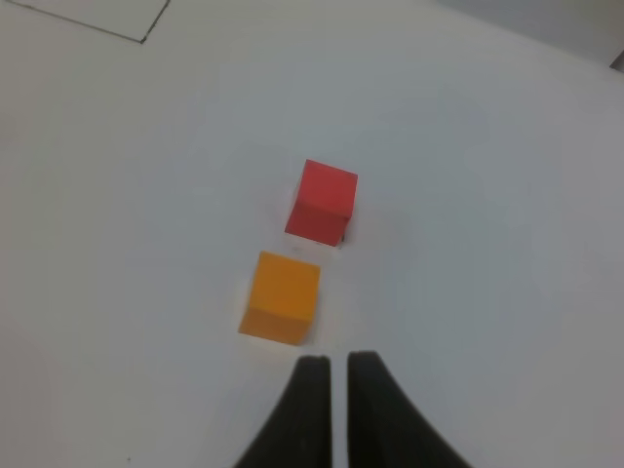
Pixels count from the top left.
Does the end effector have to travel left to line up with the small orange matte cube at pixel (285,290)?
yes
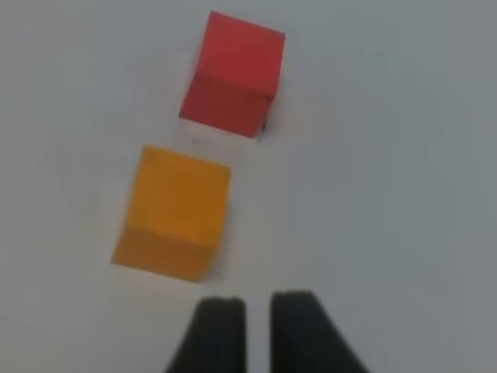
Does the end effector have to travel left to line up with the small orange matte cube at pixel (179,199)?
yes
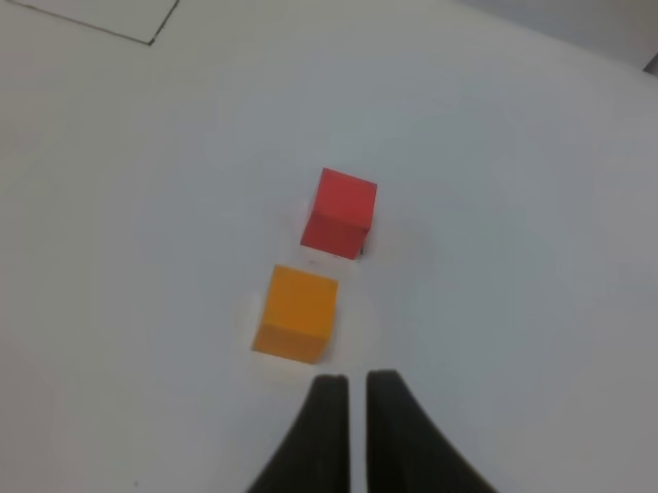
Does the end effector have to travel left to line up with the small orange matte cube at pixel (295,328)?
yes
